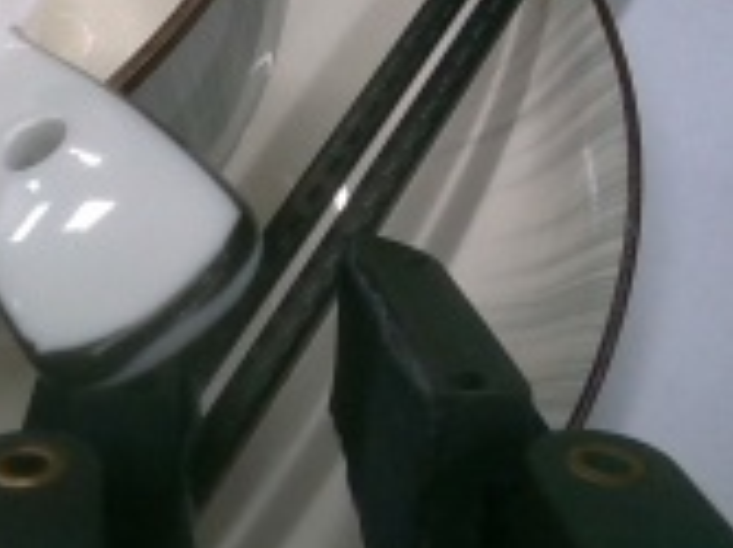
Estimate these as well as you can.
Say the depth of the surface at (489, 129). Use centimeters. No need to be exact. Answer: That's 15 cm.
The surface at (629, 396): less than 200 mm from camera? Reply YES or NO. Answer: YES.
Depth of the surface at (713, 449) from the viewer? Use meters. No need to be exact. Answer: Approximately 0.14 m.
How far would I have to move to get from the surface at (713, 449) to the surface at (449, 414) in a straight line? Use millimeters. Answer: Looks like 82 mm.
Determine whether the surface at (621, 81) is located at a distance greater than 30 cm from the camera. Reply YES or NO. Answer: NO.
